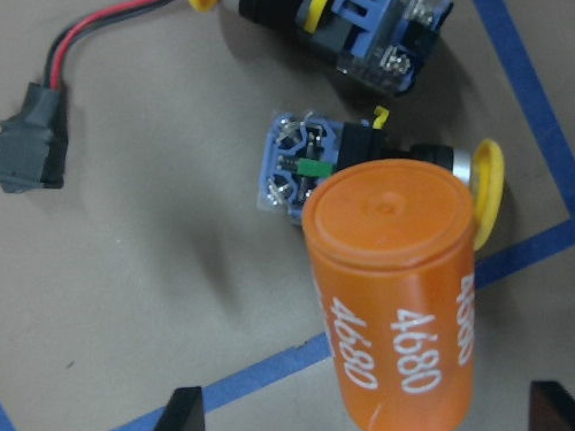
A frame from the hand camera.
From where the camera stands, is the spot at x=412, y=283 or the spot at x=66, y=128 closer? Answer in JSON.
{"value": "spot at x=412, y=283"}

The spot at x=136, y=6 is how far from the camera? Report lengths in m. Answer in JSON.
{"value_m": 0.191}

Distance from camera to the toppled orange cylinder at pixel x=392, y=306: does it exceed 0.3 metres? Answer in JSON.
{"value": false}

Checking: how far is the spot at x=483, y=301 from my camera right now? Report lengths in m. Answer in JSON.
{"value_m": 0.204}

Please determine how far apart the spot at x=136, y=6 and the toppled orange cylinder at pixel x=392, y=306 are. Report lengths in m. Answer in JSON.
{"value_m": 0.139}

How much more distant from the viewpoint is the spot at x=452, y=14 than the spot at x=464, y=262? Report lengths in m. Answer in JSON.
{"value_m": 0.054}

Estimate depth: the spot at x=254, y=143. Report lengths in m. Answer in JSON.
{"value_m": 0.199}

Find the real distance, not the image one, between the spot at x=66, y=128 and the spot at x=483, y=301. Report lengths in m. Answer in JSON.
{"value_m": 0.171}

